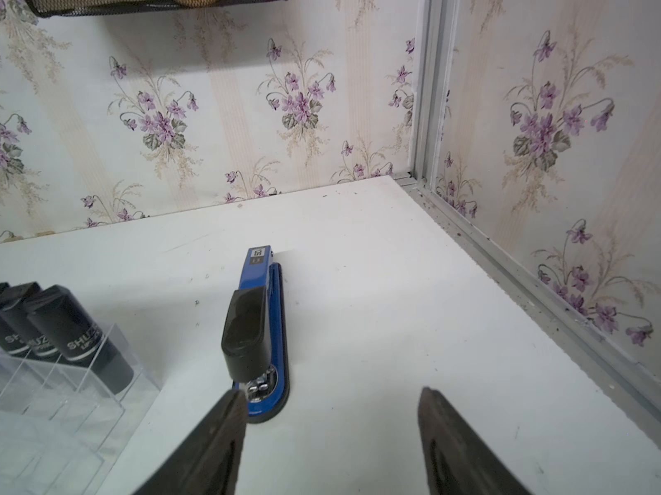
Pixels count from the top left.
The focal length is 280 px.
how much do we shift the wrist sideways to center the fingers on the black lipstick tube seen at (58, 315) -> left by 15.0 cm
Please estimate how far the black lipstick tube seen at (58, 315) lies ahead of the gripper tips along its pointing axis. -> roughly 5.7 cm
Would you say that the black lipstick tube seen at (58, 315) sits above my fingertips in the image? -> yes
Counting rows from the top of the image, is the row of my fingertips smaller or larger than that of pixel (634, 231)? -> larger
